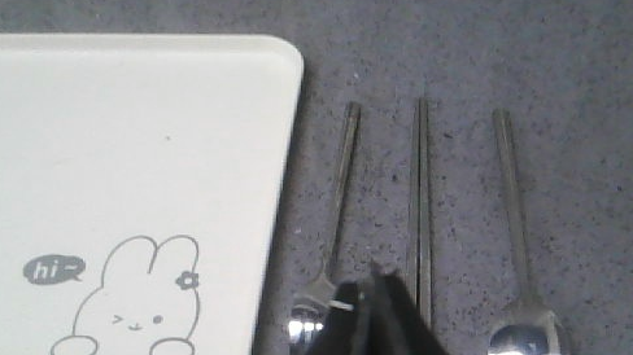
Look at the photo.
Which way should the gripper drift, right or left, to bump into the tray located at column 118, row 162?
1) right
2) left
2
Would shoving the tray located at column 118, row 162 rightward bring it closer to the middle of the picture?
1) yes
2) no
1
